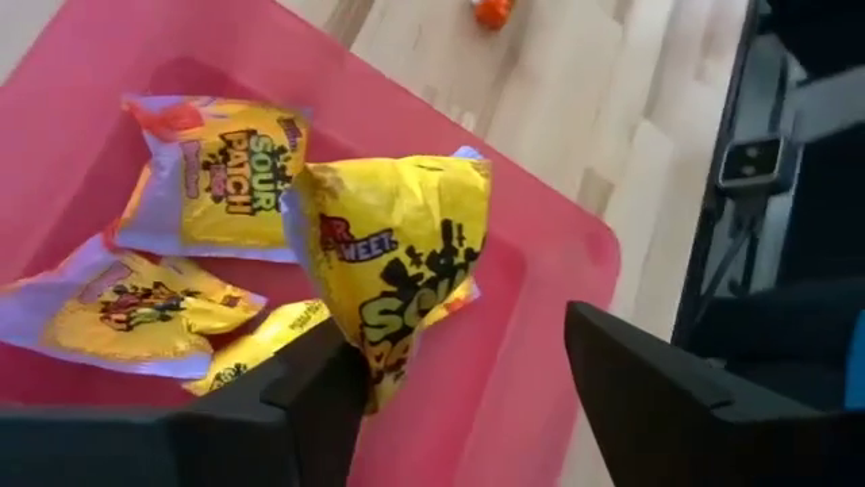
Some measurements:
Operator: The yellow candy packet at (226, 144) would end up on which side, right or left, if the picture were turned through 360°?
Robot: left
Operator: To push the yellow candy packet at (226, 144) toward the gripper, which side of it should your hand go on, left or right, as seen from the camera?
Robot: left
